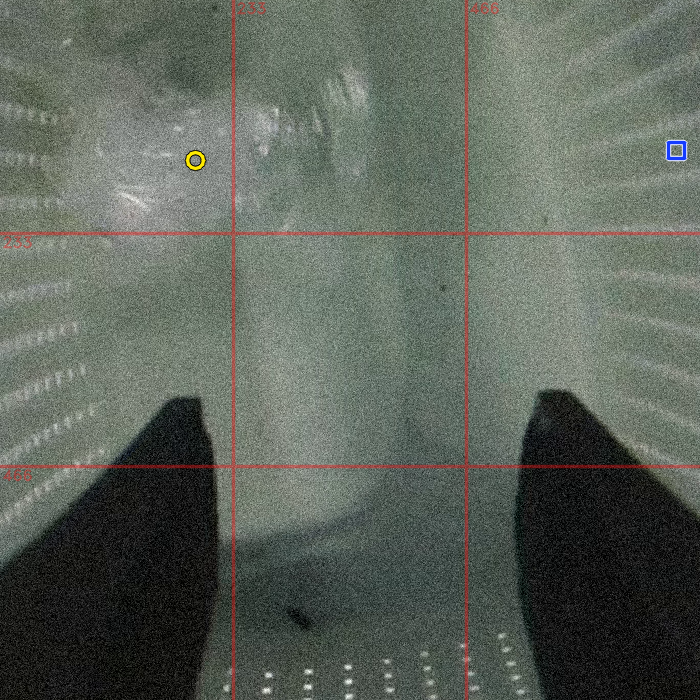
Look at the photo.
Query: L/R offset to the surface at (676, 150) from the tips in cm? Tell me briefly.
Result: Just about 6.9 centimeters right.
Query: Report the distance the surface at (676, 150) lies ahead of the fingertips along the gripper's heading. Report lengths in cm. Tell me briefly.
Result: 9.8 centimeters ahead.
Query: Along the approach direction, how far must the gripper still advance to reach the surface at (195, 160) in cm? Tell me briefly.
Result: Roughly 14.6 centimeters ahead of the tips.
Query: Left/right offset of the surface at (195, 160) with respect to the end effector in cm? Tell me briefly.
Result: Estimate: 4.1 centimeters left.
